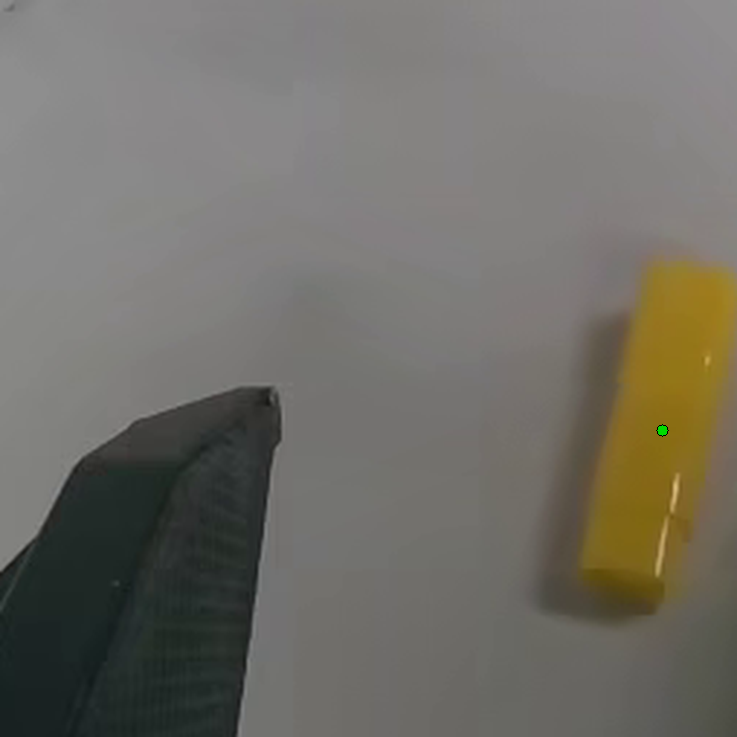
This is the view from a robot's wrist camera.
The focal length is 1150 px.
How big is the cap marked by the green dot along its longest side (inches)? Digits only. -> 1.4
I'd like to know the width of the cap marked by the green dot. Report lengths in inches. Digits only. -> 0.4
